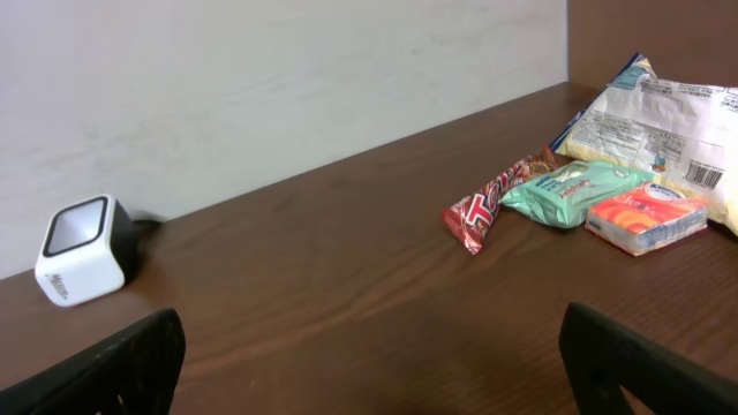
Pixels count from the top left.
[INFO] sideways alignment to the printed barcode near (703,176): 27cm to the right
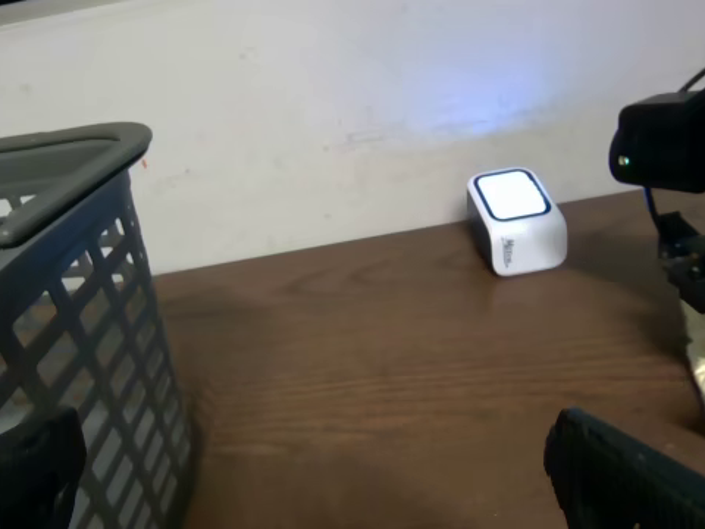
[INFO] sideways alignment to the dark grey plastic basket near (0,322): 12cm to the left
